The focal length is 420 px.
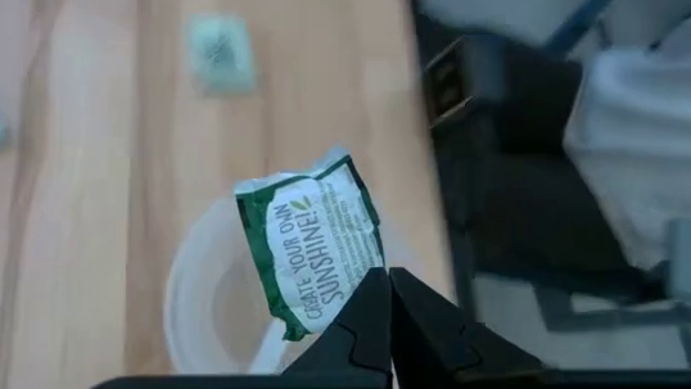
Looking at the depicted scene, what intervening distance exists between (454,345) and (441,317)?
0.011 meters

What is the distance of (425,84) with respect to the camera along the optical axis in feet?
0.942

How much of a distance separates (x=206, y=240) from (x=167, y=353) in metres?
0.056

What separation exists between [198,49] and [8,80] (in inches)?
3.60

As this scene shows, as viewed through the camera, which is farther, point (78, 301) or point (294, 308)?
point (78, 301)

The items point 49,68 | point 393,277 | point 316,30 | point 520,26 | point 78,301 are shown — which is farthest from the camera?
point 520,26

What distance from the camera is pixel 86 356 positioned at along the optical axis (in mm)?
177

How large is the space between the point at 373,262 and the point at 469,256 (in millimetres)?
175

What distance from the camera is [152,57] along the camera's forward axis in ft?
0.750

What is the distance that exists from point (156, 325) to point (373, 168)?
149 mm

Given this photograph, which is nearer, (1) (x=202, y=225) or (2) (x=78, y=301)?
(2) (x=78, y=301)

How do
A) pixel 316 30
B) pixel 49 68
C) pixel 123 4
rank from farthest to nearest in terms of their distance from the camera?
pixel 316 30
pixel 123 4
pixel 49 68

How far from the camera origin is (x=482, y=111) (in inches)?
9.85

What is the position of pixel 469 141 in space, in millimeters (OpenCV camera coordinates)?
(77, -33, 261)

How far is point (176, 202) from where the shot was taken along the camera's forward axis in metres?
0.211

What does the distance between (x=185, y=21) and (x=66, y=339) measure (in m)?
0.178

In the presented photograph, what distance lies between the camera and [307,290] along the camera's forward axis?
4.29 inches

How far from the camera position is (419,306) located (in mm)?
80

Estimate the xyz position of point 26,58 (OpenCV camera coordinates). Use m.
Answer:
(-0.157, -0.067, 0.204)

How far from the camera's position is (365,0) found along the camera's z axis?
0.303 metres

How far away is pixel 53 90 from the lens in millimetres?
204

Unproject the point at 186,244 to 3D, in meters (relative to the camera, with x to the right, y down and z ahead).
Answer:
(-0.079, 0.025, 0.206)
